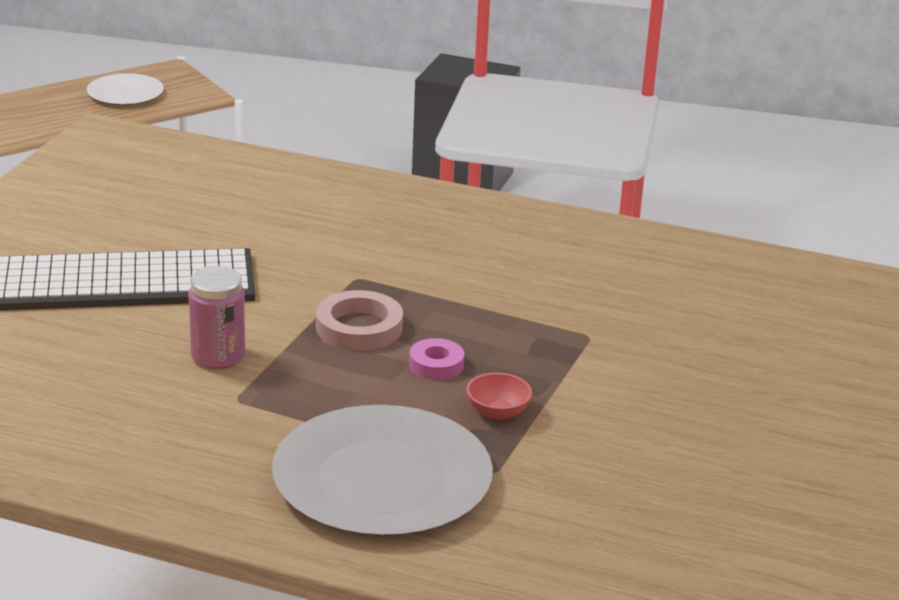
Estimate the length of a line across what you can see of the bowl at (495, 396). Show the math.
Physical span ≈ 7.7 cm
Endpoints: (468, 396), (530, 396)
Apparent span = 530 - 468 = 62 px
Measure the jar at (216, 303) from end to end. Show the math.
Physical span ≈ 12.9 cm
Endpoints: (215, 265), (218, 368)
Apparent span = √((218 - 215)² + (368 - 265)²) = 103 px
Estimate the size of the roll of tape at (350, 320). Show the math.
Physical span ≈ 11.2 cm
Endpoints: (316, 320), (402, 320)
Apparent span = 402 - 316 = 86 px
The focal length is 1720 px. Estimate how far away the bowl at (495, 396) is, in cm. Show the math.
Distance = focal length × physical span / apparent span = 1720 × 7.7 / 62 = 213.6 cm
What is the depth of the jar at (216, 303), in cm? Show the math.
Distance = focal length × physical span / apparent span = 1720 × 12.9 / 103 = 215.4 cm
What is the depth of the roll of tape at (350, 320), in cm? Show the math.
Distance = focal length × physical span / apparent span = 1720 × 11.2 / 86 = 224.0 cm
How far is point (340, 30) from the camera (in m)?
5.063
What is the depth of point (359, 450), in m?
2.032
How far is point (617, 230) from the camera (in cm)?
255.7
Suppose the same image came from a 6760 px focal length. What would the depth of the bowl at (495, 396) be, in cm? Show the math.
Distance = focal length × physical span / apparent span = 6760 × 7.7 / 62 = 839.5 cm
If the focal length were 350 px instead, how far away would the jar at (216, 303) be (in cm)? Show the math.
Distance = focal length × physical span / apparent span = 350 × 12.9 / 103 = 43.8 cm
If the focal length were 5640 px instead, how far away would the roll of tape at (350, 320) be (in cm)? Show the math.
Distance = focal length × physical span / apparent span = 5640 × 11.2 / 86 = 734.5 cm
